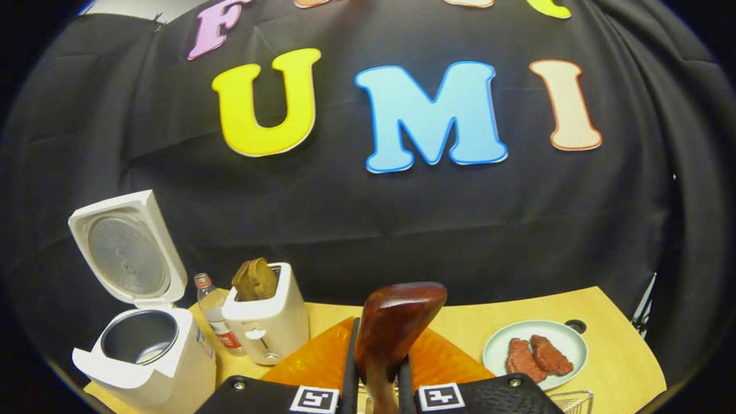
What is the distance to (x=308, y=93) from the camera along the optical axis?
0.581 meters

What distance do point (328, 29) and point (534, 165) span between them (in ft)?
2.242

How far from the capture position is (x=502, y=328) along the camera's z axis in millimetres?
392

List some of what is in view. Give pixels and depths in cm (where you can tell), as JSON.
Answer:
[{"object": "white toaster", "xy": [265, 322], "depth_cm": 34.5}, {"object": "wire chopstick holder", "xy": [574, 404]}, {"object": "wooden table", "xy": [623, 374]}, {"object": "cooker", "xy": [144, 362]}, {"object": "small bottle", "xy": [208, 309], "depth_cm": 36.8}, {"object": "spoon bowl", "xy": [397, 313], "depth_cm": 7.4}]

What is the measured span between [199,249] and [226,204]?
0.763 ft

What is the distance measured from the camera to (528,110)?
0.527 meters

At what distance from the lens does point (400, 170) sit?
0.605 meters

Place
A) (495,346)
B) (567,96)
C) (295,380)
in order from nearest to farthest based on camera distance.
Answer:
(295,380)
(495,346)
(567,96)

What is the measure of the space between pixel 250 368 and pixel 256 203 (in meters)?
0.475

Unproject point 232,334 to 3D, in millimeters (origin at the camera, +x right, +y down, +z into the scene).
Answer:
(-260, 270, 384)

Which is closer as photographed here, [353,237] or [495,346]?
[495,346]

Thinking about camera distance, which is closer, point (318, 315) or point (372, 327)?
point (372, 327)

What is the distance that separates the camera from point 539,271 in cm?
57.8

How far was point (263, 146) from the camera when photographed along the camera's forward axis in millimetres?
620

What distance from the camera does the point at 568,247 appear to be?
21.55 inches

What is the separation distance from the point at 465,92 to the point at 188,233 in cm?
96.0

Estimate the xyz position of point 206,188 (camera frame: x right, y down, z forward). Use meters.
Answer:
(-0.494, -0.066, 0.677)

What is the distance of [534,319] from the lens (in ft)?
1.372
